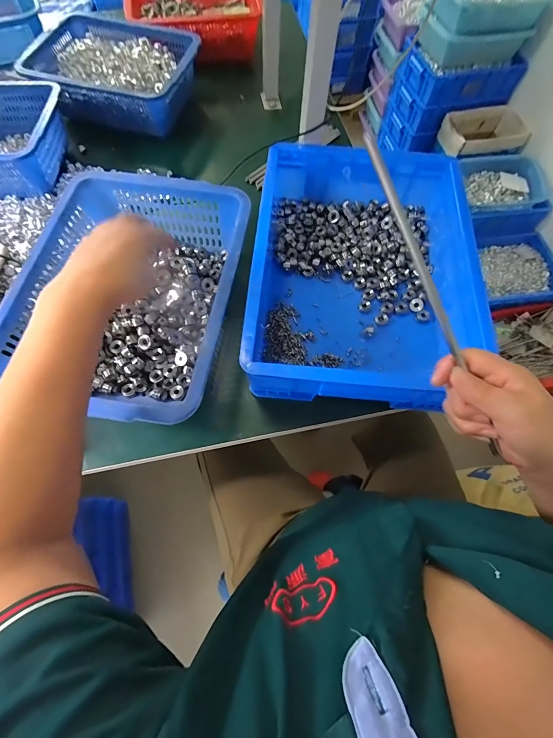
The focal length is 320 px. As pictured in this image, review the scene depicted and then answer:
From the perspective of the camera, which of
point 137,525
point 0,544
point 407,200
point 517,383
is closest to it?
point 0,544

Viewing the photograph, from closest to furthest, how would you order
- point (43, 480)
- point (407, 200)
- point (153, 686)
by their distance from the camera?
point (153, 686) < point (43, 480) < point (407, 200)

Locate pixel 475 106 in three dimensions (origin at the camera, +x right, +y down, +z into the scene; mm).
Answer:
(937, -1235, 1499)

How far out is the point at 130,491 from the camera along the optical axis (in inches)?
45.74

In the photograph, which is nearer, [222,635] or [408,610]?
[408,610]

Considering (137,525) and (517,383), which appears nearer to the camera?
(517,383)

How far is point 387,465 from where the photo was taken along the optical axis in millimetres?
804

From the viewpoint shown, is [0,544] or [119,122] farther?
[119,122]

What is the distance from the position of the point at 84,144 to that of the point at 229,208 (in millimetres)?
468

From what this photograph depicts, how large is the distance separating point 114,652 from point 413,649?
0.512 feet

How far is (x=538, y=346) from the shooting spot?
119.7 cm

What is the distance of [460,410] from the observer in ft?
0.946

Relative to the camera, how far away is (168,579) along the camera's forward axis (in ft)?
3.684

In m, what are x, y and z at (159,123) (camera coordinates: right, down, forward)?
(-0.240, -0.504, 0.654)

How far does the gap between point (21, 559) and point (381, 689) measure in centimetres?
22.1

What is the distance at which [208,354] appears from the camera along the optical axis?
0.365 meters

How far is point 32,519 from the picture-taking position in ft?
0.704

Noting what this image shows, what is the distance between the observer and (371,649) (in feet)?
0.520

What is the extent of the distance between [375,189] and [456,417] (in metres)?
0.464

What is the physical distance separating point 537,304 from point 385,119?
1258 mm

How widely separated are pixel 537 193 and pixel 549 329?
61.4cm

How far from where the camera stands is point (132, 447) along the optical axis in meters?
0.439

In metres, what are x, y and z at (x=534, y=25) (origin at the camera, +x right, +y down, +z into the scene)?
(1.103, -1.465, 1.360)
